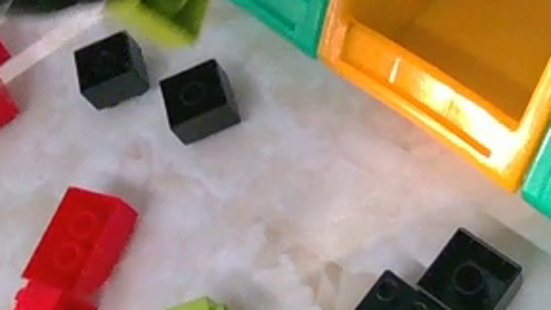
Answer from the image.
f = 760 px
From the image, the width of the red lego near [83, 243] is estimated at 1.4 in.
The distance from the camera to the red lego near [83, 243] is 13.8 in.
